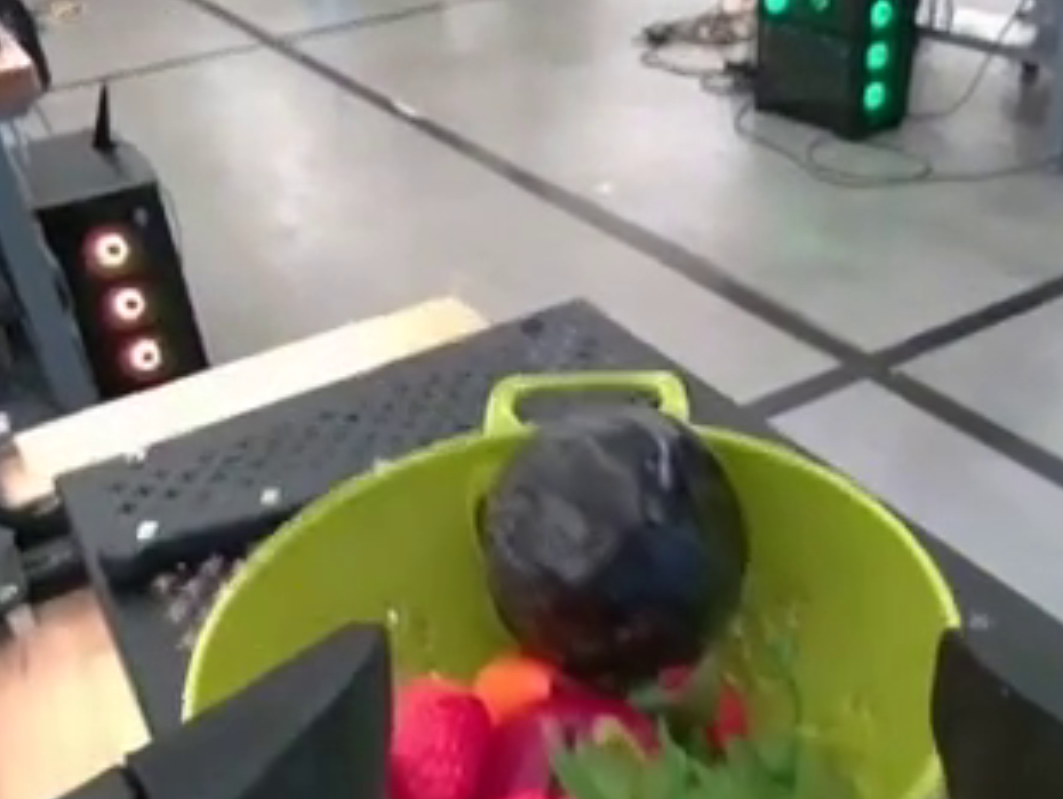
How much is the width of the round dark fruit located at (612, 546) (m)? ~0.058 metres
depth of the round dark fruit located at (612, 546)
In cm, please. ~23.2 centimetres
